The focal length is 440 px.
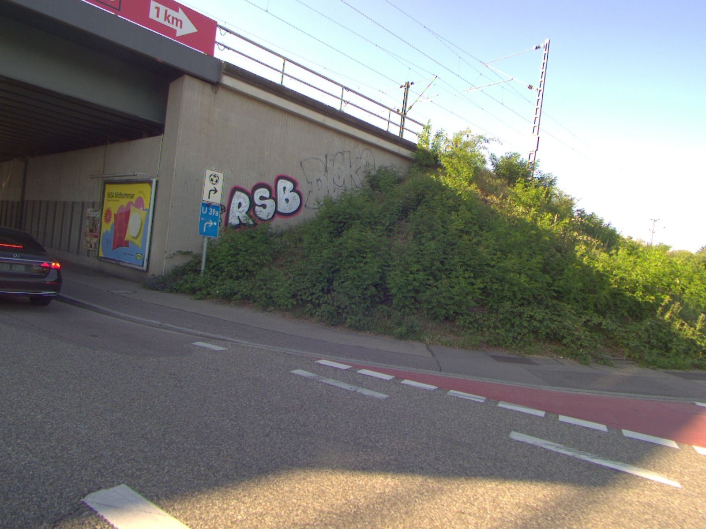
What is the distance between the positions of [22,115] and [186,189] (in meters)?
7.57

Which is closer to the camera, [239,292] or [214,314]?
[214,314]

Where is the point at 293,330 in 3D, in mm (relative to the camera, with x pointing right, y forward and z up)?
(-1228, 9070, -1331)

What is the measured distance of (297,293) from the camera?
10.7 m

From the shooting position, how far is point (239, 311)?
10.3 metres

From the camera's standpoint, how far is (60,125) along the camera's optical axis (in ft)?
54.3

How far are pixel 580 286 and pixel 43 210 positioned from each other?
22.4 meters

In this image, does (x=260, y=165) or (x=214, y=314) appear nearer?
(x=214, y=314)

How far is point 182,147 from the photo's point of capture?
42.8ft

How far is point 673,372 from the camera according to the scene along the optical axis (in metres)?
9.28

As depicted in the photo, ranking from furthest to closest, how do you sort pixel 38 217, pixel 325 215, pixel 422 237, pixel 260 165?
pixel 38 217 > pixel 260 165 > pixel 325 215 > pixel 422 237

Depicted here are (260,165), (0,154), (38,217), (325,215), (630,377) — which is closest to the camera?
(630,377)

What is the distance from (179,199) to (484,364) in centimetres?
972

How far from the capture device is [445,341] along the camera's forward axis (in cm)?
930

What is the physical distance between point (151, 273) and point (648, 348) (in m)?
13.6

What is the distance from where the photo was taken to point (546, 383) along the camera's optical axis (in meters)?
7.25

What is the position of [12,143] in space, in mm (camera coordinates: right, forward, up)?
(-16018, 21172, 5510)

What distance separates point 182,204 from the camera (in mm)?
13076

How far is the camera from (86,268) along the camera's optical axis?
16.7 metres

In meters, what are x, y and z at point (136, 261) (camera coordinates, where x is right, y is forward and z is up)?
(-6.79, 13.87, 0.09)

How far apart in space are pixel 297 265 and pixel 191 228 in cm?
347

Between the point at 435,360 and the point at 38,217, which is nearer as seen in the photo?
the point at 435,360

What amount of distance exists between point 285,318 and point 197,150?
6.24 meters
